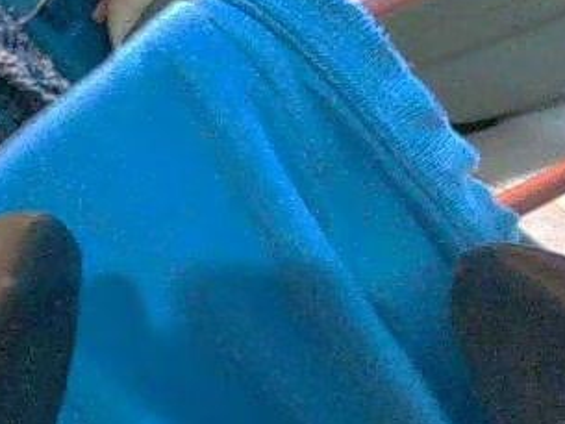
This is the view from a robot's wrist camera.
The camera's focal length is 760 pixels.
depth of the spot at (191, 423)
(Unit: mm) 125
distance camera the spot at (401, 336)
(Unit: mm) 120
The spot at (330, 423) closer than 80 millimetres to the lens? no
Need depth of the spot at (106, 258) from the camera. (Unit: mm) 122
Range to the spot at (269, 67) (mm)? 116
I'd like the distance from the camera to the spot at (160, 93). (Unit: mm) 118
